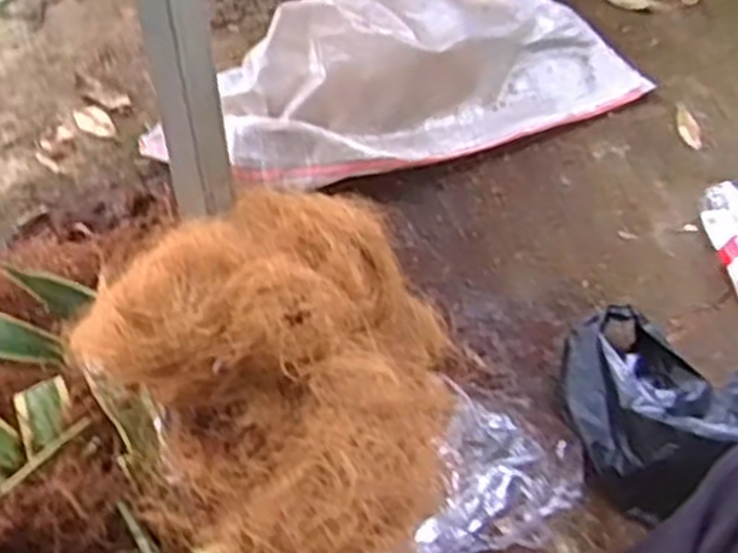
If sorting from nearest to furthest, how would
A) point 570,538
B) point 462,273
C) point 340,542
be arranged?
point 340,542 < point 570,538 < point 462,273

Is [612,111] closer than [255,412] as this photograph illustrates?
No

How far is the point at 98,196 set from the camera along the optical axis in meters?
1.216

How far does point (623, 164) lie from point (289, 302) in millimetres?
696

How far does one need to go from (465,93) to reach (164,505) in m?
0.799

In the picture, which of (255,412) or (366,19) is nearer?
(255,412)

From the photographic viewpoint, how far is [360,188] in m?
1.250

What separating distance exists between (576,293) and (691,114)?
1.333 ft

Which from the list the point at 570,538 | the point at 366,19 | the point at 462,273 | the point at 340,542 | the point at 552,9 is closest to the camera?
the point at 340,542

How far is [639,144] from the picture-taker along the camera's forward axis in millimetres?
1334

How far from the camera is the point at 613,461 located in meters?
0.921

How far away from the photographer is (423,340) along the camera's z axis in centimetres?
102.5

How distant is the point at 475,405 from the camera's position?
1.000 meters

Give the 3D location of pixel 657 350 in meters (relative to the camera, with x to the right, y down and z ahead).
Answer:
(0.335, 0.086, 1.055)

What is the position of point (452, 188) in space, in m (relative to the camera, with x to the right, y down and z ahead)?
(0.116, -0.123, 1.259)

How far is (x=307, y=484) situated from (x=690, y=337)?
1.774 ft

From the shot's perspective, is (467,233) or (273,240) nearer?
(273,240)

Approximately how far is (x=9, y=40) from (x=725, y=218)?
1118 mm

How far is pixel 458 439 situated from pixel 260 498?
26.8cm

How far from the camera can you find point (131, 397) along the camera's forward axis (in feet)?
2.969

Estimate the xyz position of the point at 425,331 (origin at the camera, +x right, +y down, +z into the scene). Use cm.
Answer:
(6.5, 6.3, 103.5)

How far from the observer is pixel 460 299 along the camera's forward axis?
1.127 m

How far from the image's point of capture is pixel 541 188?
50.23 inches
